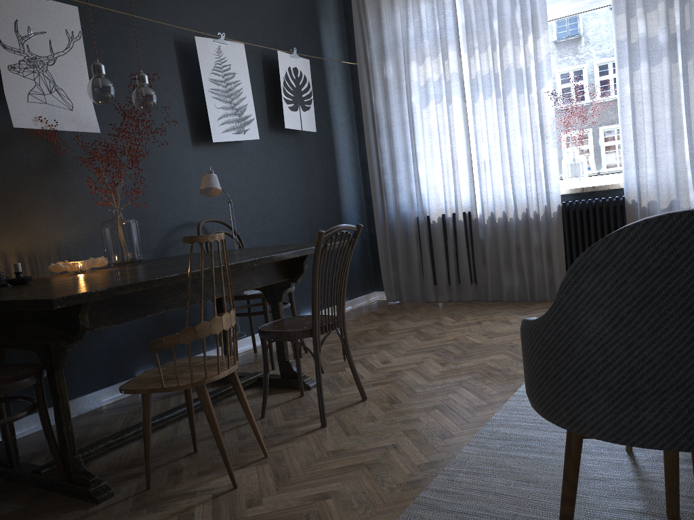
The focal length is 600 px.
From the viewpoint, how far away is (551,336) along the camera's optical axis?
1276mm

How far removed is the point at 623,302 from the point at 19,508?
2010mm

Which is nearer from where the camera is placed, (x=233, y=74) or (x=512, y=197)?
(x=233, y=74)

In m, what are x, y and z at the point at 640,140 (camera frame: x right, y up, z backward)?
(2.00, 0.88, -4.10)

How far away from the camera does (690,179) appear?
13.2 feet

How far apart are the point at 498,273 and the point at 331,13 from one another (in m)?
2.69

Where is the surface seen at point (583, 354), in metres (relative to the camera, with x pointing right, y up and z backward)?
(0.47, -0.17, -1.21)

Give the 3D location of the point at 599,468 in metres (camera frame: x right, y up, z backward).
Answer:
(0.77, -0.61, -1.84)

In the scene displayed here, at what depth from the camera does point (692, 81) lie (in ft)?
12.8

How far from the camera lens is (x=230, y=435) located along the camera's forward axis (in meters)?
2.50

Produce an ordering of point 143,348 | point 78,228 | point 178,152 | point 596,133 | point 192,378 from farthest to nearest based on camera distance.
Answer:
point 596,133, point 178,152, point 143,348, point 78,228, point 192,378

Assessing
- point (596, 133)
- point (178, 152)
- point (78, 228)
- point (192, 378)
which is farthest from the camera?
point (596, 133)

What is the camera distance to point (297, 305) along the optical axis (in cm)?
467

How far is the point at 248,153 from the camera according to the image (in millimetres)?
4267

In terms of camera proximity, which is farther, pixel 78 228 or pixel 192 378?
pixel 78 228

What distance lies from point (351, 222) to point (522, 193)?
1528 mm

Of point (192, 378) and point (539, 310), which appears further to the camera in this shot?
point (539, 310)

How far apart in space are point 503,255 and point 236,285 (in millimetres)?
2705

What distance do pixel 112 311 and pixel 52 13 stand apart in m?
1.75

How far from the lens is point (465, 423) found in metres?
2.34

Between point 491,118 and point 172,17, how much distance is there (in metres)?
2.41

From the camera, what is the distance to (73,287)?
6.58 feet

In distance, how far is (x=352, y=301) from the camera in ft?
17.3
